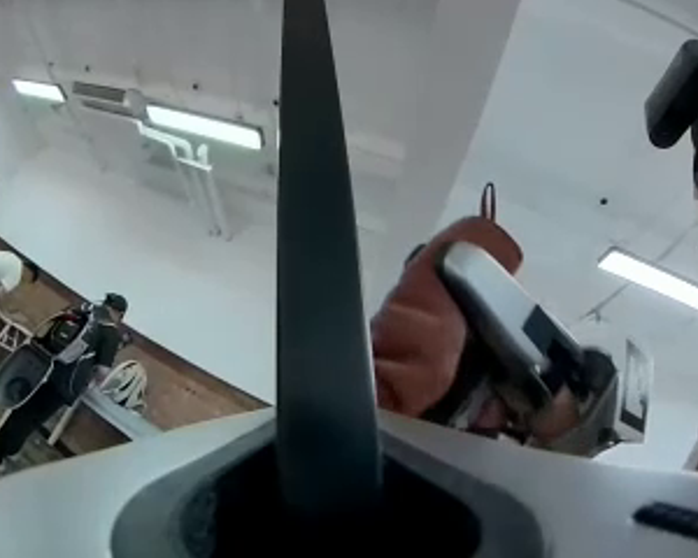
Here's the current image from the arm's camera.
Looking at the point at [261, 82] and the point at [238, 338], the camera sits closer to the point at [261, 82].
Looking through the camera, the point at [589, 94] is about 203 cm away.
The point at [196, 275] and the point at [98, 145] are 256 cm apart.
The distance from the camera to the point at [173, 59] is 289 cm.
